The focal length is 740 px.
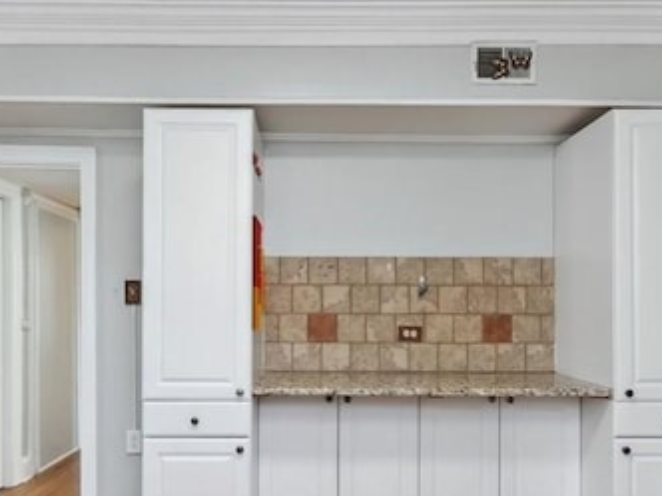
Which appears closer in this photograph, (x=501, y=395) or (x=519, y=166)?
(x=501, y=395)

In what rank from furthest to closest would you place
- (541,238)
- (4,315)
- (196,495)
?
1. (4,315)
2. (541,238)
3. (196,495)

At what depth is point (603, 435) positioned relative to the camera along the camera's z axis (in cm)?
313

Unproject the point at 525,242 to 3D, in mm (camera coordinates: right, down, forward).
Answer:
(994, -27, 3794)

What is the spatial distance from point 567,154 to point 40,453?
167 inches

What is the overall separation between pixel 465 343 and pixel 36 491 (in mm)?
3063

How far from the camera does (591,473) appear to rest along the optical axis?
10.7 ft

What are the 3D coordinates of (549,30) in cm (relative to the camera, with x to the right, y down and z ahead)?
(94, -93, 324)

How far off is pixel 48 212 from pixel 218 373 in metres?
3.24

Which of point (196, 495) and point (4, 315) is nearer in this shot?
point (196, 495)

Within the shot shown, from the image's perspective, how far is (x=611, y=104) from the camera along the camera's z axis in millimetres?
3236

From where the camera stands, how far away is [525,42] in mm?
3243

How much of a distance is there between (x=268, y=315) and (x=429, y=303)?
82 cm

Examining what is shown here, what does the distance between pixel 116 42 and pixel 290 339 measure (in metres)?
1.62

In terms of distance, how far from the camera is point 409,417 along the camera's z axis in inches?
133

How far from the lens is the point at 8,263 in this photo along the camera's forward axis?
5.04m

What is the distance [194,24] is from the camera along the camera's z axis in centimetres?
321

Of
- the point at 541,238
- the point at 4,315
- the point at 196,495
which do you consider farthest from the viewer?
the point at 4,315

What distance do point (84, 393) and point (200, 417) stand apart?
0.92 m

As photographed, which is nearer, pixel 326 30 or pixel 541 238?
pixel 326 30

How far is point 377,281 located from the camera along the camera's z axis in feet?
12.3

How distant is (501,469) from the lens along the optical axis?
3374mm

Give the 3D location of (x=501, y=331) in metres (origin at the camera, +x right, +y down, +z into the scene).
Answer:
(0.87, 0.43, 3.75)
